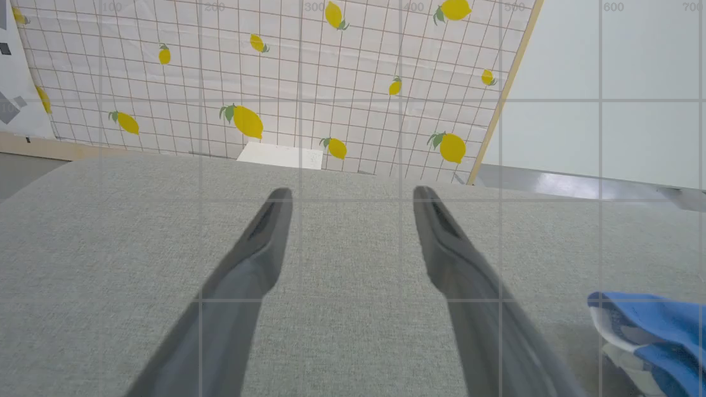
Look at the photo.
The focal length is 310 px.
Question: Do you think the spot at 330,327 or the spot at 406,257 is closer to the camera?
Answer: The spot at 330,327.

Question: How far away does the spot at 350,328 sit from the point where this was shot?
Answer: 20.9 cm.

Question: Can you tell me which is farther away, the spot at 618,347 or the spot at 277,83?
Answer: The spot at 277,83.

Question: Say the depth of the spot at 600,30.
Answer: 88.0 cm.

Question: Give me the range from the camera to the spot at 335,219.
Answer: 30.3 cm.

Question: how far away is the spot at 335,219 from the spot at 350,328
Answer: 11.5 cm.

